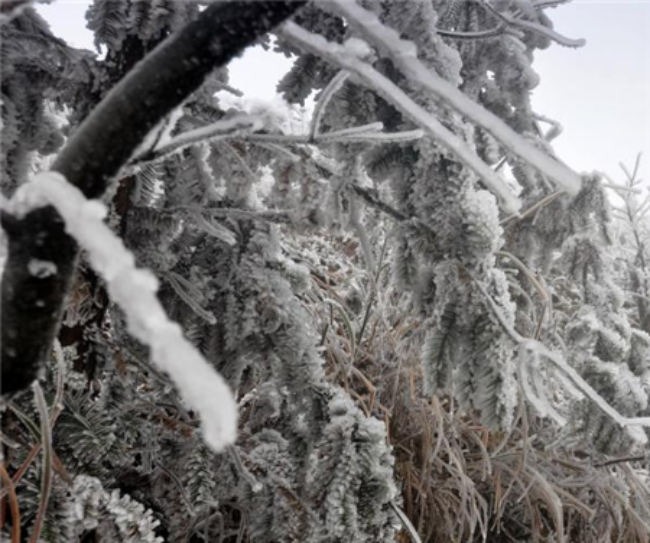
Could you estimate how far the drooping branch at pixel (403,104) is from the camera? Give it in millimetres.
About 576 mm.
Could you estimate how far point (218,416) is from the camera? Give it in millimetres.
About 430 mm.
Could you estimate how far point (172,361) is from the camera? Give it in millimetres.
About 438 mm.
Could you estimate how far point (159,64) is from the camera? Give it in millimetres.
About 560 mm.
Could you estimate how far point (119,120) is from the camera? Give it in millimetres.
About 557 mm.
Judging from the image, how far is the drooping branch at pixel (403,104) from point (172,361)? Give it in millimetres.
About 246 mm.
